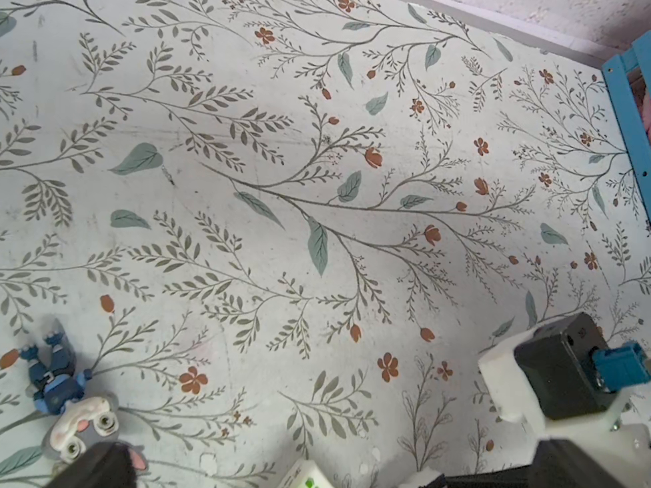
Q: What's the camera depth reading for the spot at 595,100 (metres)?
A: 0.494
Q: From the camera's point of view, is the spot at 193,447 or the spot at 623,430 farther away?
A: spot at 193,447
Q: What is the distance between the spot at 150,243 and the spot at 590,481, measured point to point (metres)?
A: 0.263
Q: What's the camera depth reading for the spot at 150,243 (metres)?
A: 0.287
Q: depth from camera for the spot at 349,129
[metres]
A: 0.364
